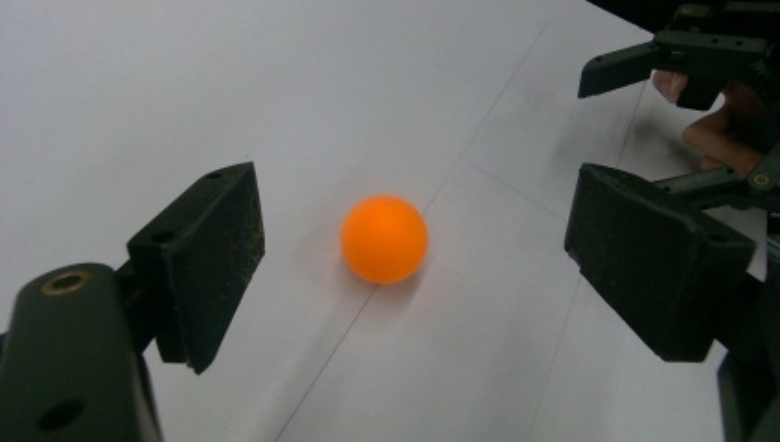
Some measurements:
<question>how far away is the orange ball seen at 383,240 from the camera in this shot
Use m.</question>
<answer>0.17 m.</answer>
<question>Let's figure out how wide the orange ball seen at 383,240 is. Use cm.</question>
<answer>4 cm.</answer>
